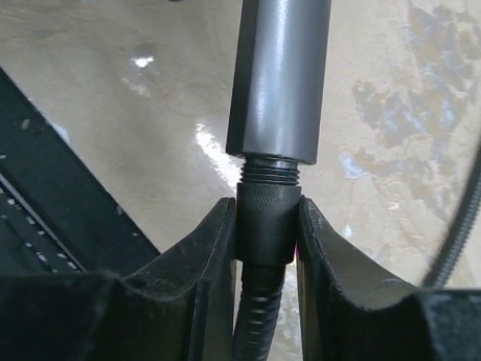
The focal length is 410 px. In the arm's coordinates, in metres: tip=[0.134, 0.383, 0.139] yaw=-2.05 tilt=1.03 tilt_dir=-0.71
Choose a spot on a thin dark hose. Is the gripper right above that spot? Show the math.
Thin dark hose: pixel (442, 267)
Where the gripper would land: (266, 207)
Gap right in the image ~ 0.189 m
Gap up in the image ~ -0.049 m
Image right, in the arm's axes = (cos(yaw), sin(yaw)) = (cos(-2.05), sin(-2.05)) = (-0.461, -0.887)
Image up, in the arm's axes = (-sin(yaw), cos(yaw)) = (0.887, -0.461)
Move = gap right * image right + gap up * image up = 0.189 * (-0.461, -0.887) + (-0.049) * (0.887, -0.461) = (-0.131, -0.145) m
New position = tip + move = (0.134, 0.383) + (-0.131, -0.145) = (0.003, 0.238) m
Length of the move = sqrt((-0.131)**2 + (-0.145)**2) = 0.195 m
Lined up (within 0.02 m)? 0.195 >= 0.02, so no
